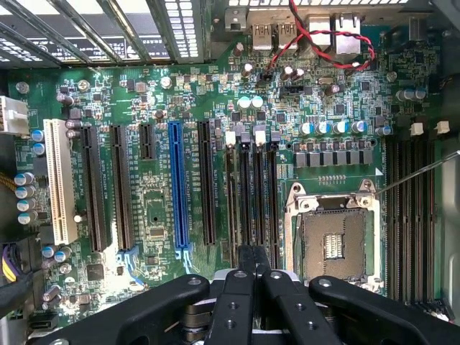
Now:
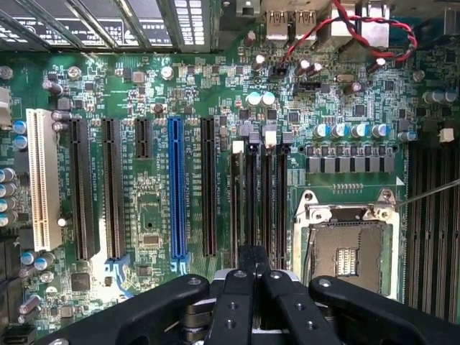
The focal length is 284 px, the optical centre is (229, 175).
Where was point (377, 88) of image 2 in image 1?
[355, 88]
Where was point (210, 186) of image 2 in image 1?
[208, 182]
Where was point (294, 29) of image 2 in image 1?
[277, 39]
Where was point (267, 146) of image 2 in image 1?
[258, 145]
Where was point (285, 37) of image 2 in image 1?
[270, 46]
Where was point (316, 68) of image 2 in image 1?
[299, 73]
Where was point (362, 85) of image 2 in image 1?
[341, 86]
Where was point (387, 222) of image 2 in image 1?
[368, 209]
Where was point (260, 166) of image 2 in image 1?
[252, 162]
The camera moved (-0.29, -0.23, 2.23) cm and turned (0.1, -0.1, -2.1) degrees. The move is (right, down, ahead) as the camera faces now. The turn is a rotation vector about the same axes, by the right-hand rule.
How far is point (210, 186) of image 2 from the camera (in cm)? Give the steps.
In image 1: (208, 182)
Lens distortion: small
Corrected for the turn = (208, 182) rotated by (-0.1, 0.1, 2.1) degrees = (208, 182)
Disparity in y = 182 − 186 = -4 px, too small to triangulate
Estimated depth ≈ 18.6 cm
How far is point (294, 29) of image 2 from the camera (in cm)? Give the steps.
In image 1: (277, 39)
Lens distortion: small
Corrected for the turn = (277, 39) rotated by (-0.1, 0.1, 2.1) degrees = (282, 41)
Disparity in x = 282 − 294 = -12 px
Pixels from centre = 282 − 229 = 53 px
Depth = (focal length × move right − pixels from centre × move ahead) ÷ disparity = (284 × (-0.29) − 53 × 2.23) ÷ (-12) = (-82.36 − 118.19) ÷ (-12) = -200.55 ÷ (-12) = 16.7 cm
